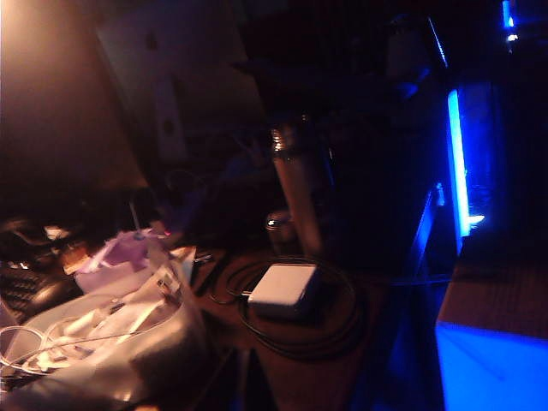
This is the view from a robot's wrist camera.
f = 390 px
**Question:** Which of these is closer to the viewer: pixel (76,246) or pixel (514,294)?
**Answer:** pixel (514,294)

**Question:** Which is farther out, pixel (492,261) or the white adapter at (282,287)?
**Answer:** the white adapter at (282,287)

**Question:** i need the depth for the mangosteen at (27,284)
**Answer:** This photo doesn't show any mangosteen.

